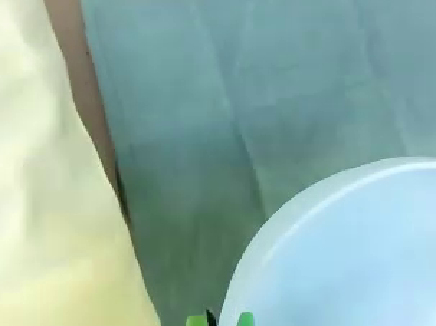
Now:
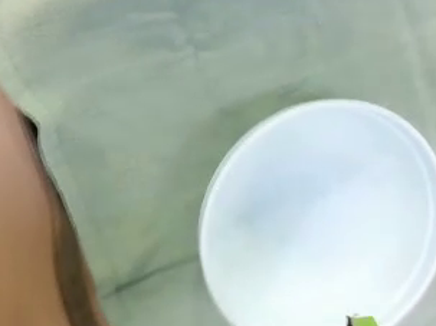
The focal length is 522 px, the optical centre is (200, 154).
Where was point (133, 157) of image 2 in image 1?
[145, 101]
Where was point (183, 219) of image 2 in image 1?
[174, 143]
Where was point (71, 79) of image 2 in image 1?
[111, 52]
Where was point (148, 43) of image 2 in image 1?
[158, 34]
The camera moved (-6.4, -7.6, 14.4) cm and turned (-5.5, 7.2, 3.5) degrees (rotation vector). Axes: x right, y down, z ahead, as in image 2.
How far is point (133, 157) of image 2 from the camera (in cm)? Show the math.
Same point in image 1: (145, 101)
Lens distortion: small
Corrected for the turn = (145, 101) rotated by (5.5, -7.2, -3.5) degrees = (71, 54)
Disparity in y = 54 - 157 = -103 px
Pixels from centre = 54 - 154 = -100 px
Depth = (focal length * move down - pixels from centre * move ahead) / disparity = (522 * (-7.6) - (-100) * 14.4) / (-103) = (-3967.2 - (-1440)) / (-103) = -2527.2 / (-103) = 24.5 cm
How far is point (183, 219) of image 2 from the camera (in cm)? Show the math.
Same point in image 1: (174, 143)
Lens distortion: small
Corrected for the turn = (174, 143) rotated by (5.5, -7.2, -3.5) degrees = (105, 96)
Disparity in y = 96 - 219 = -123 px
Pixels from centre = 96 - 154 = -58 px
Depth = (focal length * move down - pixels from centre * move ahead) / disparity = (522 * (-7.6) - (-58) * 14.4) / (-123) = (-3967.2 - (-835.2)) / (-123) = -3132 / (-123) = 25.5 cm
